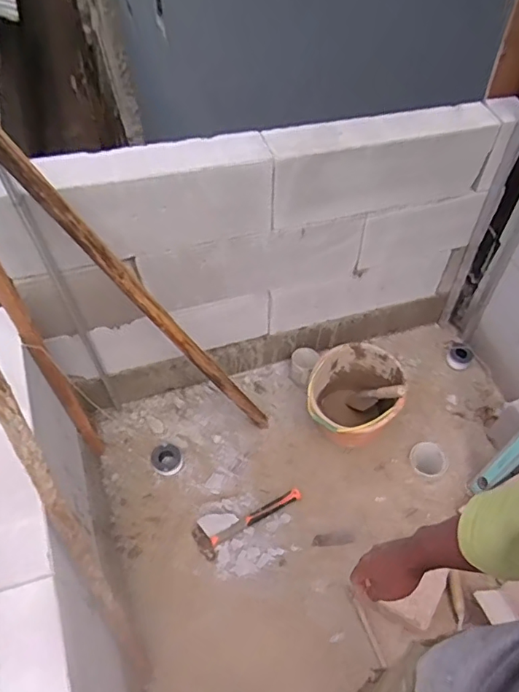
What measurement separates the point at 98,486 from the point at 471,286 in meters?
1.39

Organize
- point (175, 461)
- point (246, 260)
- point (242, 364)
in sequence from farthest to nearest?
point (242, 364)
point (175, 461)
point (246, 260)

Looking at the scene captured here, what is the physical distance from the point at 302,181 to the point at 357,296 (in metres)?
0.54

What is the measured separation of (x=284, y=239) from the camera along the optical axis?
4.762 ft

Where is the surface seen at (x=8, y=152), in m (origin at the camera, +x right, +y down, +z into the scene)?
(-0.408, -0.312, 1.011)

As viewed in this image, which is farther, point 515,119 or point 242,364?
point 242,364

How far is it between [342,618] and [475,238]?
121.4 cm

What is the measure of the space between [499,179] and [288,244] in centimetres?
63.9

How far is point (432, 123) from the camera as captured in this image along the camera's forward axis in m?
1.31

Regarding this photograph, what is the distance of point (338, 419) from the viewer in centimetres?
175.0

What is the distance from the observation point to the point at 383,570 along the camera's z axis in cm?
68.7

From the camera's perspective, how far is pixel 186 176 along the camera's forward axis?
1.20m

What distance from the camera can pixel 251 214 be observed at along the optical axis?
133.1 cm

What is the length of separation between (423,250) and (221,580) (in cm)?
115.5

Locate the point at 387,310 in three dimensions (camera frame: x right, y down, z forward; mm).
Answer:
(447, -118, 1827)

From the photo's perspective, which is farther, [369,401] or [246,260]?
[369,401]

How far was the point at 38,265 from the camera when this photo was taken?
128.6 centimetres

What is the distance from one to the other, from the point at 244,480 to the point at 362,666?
628 mm

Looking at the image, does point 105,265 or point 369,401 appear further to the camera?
point 369,401

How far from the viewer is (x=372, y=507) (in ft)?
5.05

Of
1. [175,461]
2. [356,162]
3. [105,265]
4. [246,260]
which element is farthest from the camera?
[175,461]

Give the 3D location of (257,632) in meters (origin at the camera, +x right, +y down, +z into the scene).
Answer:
(-0.006, 0.770, 1.349)

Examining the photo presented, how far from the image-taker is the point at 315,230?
145.9 cm
